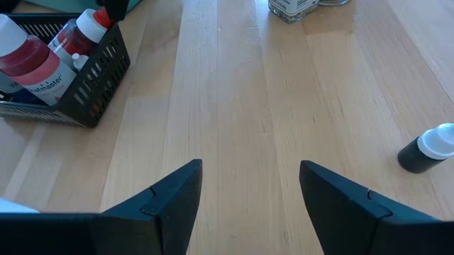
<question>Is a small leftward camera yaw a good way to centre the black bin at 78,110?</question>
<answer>Yes.</answer>
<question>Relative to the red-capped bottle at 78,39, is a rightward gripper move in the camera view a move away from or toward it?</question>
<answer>Away from.</answer>
